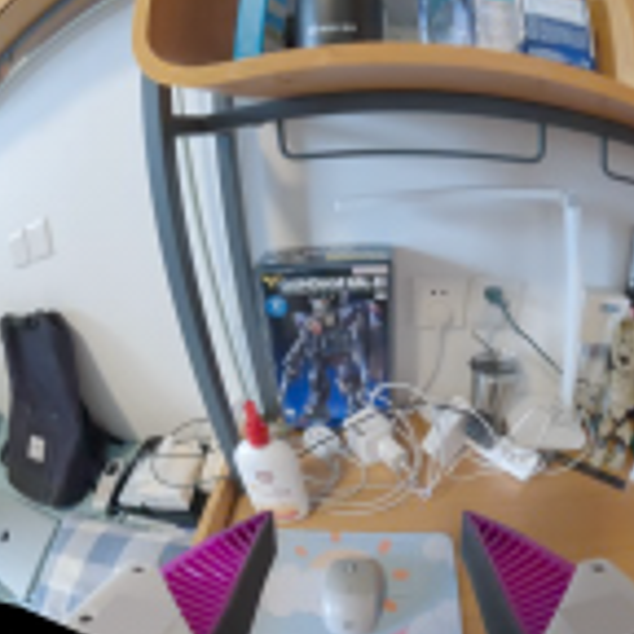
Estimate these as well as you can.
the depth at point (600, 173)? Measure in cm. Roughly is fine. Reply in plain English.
Roughly 45 cm.
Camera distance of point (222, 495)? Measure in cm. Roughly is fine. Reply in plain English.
It's about 51 cm away.
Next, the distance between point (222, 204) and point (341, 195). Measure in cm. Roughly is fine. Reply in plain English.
About 17 cm, straight-line.
